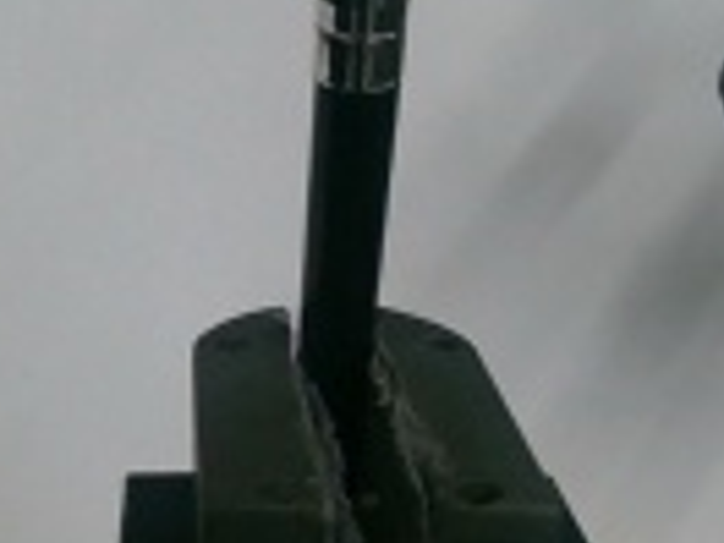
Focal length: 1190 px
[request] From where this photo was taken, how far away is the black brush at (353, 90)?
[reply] Somewhere near 9.1cm.
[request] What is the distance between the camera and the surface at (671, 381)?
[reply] About 35.1cm from the camera.
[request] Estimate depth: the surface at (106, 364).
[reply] Around 30.6cm.
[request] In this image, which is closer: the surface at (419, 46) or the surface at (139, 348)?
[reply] The surface at (139, 348).
